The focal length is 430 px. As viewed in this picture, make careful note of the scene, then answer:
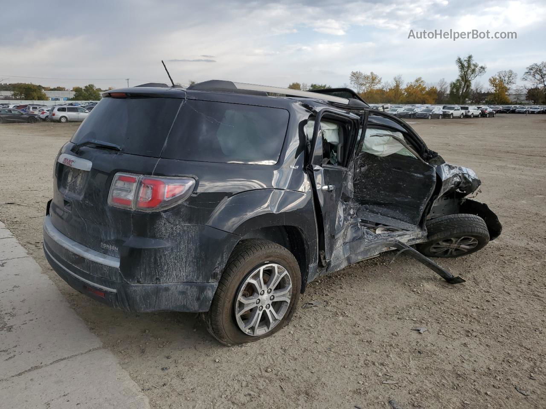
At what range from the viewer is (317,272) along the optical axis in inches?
140

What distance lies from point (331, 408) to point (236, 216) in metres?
1.29

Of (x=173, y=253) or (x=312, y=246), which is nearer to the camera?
(x=173, y=253)

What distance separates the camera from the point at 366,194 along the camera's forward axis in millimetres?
5281

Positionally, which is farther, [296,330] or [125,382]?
[296,330]

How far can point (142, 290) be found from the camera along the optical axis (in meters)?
2.63

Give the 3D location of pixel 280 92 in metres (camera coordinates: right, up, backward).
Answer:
(0.06, 0.92, -3.49)

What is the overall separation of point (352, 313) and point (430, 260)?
58.1 inches

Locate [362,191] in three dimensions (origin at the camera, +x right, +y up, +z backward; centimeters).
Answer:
(111, 17, -528)

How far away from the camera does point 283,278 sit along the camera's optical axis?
320cm

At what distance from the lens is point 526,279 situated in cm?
450

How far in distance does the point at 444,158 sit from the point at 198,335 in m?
13.5

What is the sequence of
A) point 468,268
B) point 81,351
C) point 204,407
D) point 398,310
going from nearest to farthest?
point 204,407
point 81,351
point 398,310
point 468,268

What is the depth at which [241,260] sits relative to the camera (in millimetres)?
2875

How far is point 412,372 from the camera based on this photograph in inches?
114

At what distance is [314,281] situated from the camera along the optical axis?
4332 millimetres

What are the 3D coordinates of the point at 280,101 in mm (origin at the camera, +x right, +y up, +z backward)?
(53, 780, -3219)

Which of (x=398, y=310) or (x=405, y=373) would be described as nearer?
(x=405, y=373)

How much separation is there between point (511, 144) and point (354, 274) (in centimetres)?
1939

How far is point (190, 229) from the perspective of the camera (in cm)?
265

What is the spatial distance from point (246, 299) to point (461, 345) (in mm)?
1682

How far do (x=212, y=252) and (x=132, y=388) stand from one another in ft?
3.14

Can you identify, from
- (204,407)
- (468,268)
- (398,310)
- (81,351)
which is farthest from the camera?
(468,268)
